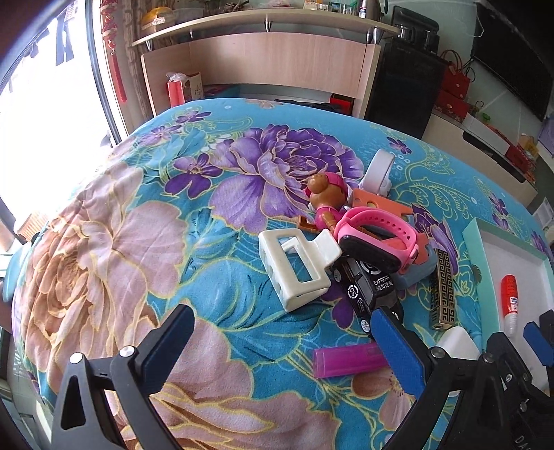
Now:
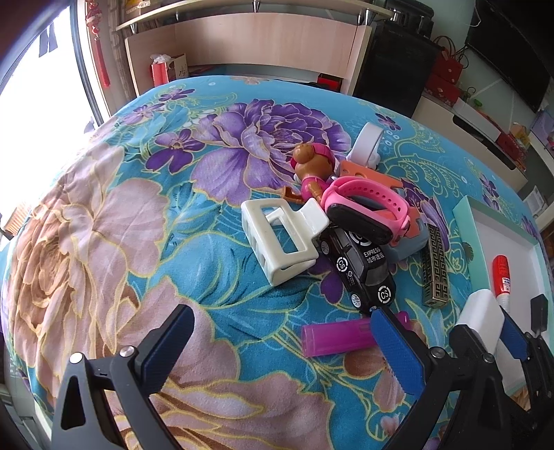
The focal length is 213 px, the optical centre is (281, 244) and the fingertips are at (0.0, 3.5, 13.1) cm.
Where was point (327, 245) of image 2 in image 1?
[339, 273]
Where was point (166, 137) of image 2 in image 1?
[184, 161]
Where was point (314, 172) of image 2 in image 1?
[327, 202]
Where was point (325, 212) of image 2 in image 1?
[338, 242]
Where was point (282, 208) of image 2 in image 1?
[297, 237]
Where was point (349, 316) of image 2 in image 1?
[359, 340]
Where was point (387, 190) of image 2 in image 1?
[397, 219]
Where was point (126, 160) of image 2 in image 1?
[145, 182]
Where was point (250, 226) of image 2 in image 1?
[267, 255]
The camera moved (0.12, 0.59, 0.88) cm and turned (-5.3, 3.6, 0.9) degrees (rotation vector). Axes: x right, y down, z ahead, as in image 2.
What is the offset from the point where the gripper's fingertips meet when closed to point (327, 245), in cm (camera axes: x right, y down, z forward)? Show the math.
Same point in image 1: (339, 273)
Lens distortion: small
Without the rotation = (339, 273) rotated by (5.3, -3.6, -0.9) degrees = (325, 252)
Parallax in y = 252 - 245 = 7 px, too small to triangulate
Estimated depth ≈ 14.9 cm
Right of the camera = (x - centre x) × depth / focal length = (327 - 281) × 14.9 / 213 = 3.2 cm
Down from the camera = (y - centre y) × depth / focal length = (245 - 244) × 14.9 / 213 = 0.1 cm
Offset = (right, down, depth) - fingertips = (3.2, 0.1, 14.9) - (0.0, 3.5, 13.1) = (3.2, -3.4, 1.8) cm
Is that point where the fingertips would close? no
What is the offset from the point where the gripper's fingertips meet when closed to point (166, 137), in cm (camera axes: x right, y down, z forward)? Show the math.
Same point in image 1: (184, 161)
Lens distortion: too large to triangulate
Estimated depth ≈ 19.8 cm
Right of the camera ≈ -13.3 cm
Down from the camera ≈ -12.4 cm
Offset = (right, down, depth) - fingertips = (-13.3, -12.4, 19.8) - (0.0, 3.5, 13.1) = (-13.3, -15.9, 6.7) cm
Is that point where the fingertips would close? no
